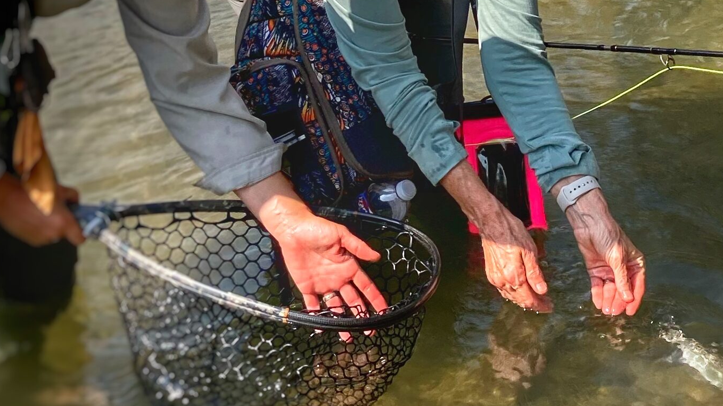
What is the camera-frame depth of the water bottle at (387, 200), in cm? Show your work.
Opposite edges: (359, 196), (414, 196)
Physical span across the view ≈ 14.1 cm
Apparent span = 414 - 359 = 55 px
Focal length ≈ 1000 px
Distance from the camera = focal length × physical span / apparent span = 1000 × 14.1 / 55 = 256.4 cm
